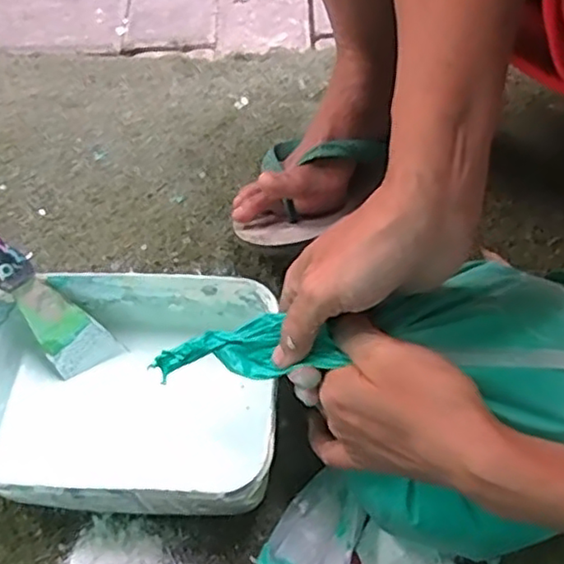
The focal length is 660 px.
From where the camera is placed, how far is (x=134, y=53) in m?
0.699

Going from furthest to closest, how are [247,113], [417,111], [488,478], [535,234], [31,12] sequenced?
[31,12] → [247,113] → [535,234] → [417,111] → [488,478]

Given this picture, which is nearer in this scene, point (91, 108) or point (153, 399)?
point (153, 399)

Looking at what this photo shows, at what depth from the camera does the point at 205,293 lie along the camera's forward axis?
0.432 metres

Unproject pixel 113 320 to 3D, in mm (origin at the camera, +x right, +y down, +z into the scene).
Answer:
(-119, 27, 463)

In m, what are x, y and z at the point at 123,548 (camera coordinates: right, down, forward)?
(-0.101, 0.169, 0.413)

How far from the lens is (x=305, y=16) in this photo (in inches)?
28.25

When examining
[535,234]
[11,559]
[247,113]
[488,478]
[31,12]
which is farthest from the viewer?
[31,12]

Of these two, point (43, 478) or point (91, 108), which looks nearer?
point (43, 478)

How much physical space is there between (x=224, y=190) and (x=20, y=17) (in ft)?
1.225

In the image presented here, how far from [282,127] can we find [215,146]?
0.066 m

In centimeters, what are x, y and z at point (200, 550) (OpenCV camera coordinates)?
(-5.2, 16.9, 41.1)

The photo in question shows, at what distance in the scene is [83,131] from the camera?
24.19 inches

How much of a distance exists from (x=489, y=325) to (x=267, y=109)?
0.360 m

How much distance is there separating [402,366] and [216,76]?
0.452 m

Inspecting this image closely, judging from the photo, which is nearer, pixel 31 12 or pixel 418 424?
pixel 418 424

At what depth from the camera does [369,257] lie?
29.9 cm

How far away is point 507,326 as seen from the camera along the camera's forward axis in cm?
34.6

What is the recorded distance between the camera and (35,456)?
433mm

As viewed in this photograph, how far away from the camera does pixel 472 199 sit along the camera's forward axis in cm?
31.4

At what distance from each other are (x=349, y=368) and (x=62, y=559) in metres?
0.235

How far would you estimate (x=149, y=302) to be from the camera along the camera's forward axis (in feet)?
1.469
